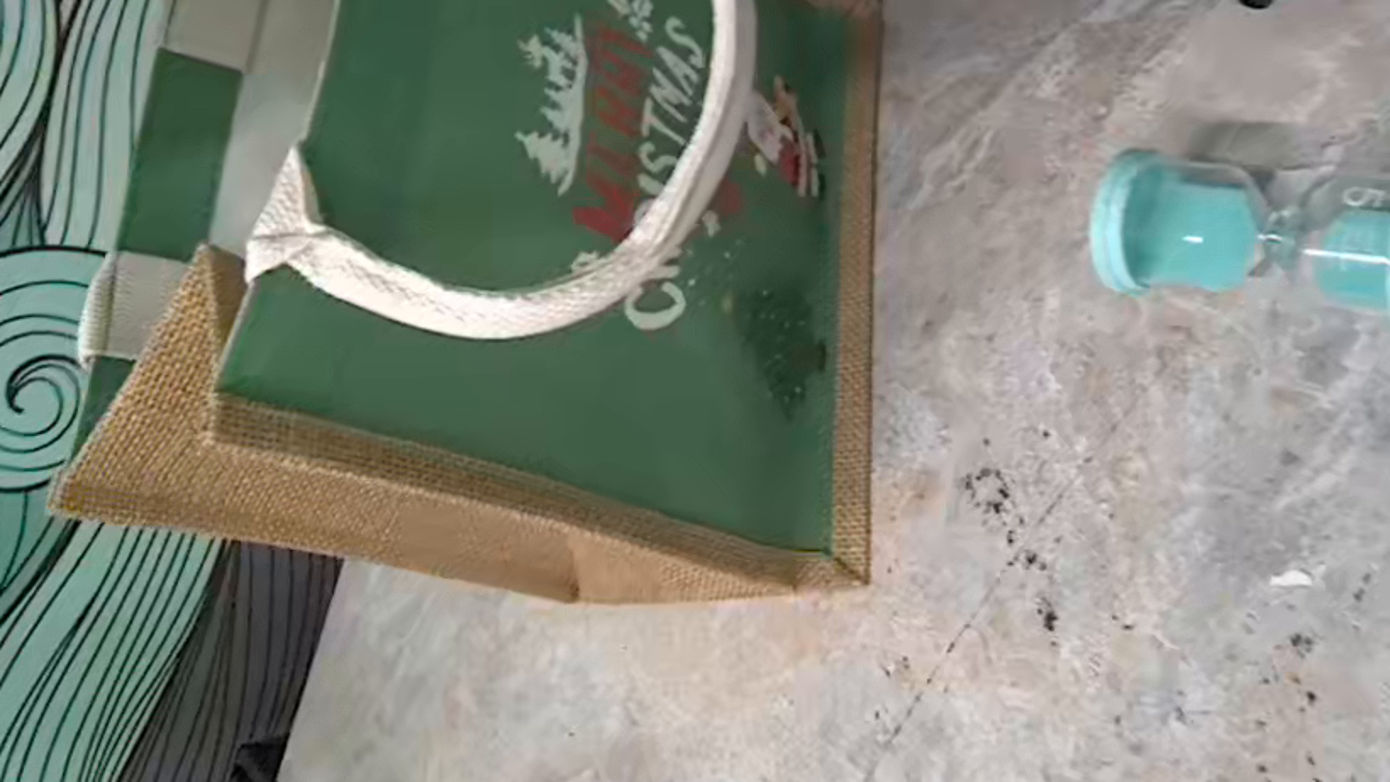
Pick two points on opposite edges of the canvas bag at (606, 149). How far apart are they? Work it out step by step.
Real span ≈ 28.2 cm
Edges: (155, 73), (871, 195)
Span in the image = sqrt((871 - 155)^2 + (195 - 73)^2) = 726 px
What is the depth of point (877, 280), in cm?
47.3
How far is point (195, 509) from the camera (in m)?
0.387
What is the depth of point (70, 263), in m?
0.674
